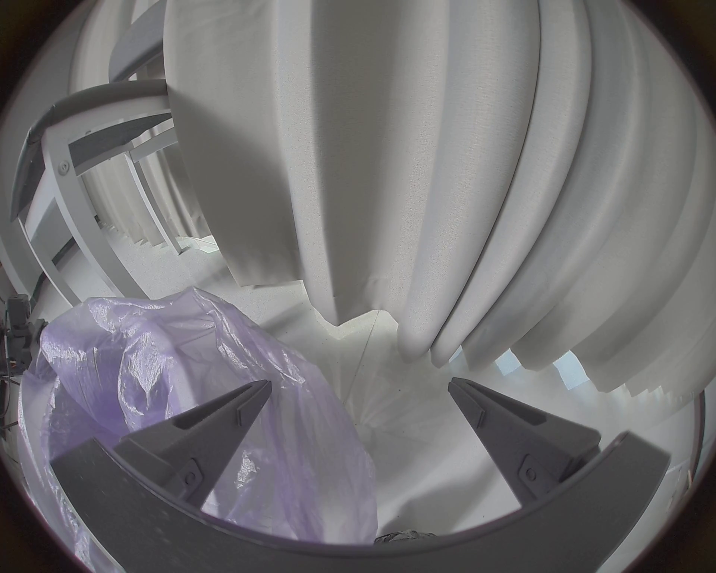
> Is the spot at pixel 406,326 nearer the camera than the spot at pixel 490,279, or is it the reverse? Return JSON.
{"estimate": "spot at pixel 490,279"}
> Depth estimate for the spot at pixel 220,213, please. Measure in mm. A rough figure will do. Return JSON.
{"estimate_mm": 267}
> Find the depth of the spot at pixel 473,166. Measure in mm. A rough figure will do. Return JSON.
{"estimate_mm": 108}
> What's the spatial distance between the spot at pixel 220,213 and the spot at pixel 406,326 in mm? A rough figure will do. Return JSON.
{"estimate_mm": 346}
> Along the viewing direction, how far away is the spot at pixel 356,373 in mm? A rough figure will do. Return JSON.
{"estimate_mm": 308}
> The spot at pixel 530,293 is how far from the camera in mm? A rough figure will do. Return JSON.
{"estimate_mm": 171}
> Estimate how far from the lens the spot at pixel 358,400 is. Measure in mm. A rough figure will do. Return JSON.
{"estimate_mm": 279}
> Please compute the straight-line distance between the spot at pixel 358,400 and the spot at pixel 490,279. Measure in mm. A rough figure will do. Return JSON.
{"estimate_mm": 252}
